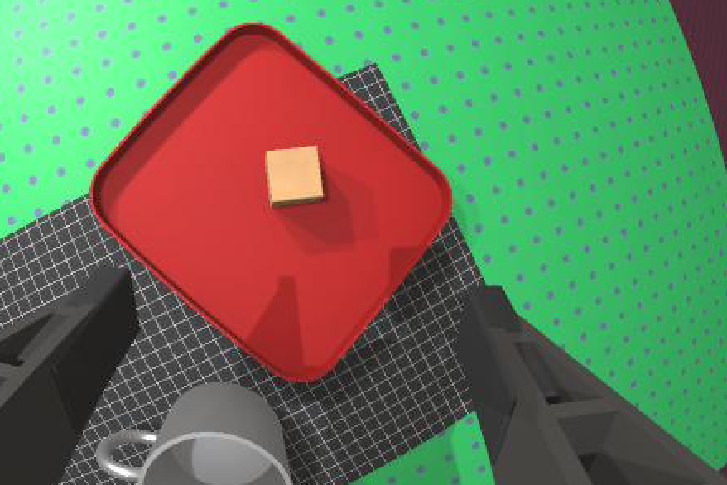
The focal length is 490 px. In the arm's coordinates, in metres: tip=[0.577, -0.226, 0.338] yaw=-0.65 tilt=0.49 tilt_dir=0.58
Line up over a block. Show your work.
Block: at (293, 176)
Spot straight below the gripper: (264, 269)
Offset right in the image ≈ 0.015 m
Offset up in the image ≈ 0.065 m
Image right, in the arm's axes = (cos(yaw), sin(yaw)) = (cos(-0.65), sin(-0.65)) = (0.796, -0.605)
Image up, in the arm's axes = (-sin(yaw), cos(yaw)) = (0.605, 0.796)
Move = offset right × image right + offset up × image up = 0.015 × (0.796, -0.605) + 0.065 × (0.605, 0.796) = (0.051, 0.043) m
Goal = tip + move = (0.577, -0.226) + (0.051, 0.043) = (0.628, -0.183) m
Length of the move = √(0.051² + 0.043²) = 0.067 m
Lined up before the move (within 0.02 m)? 0.067 ≥ 0.02, so no
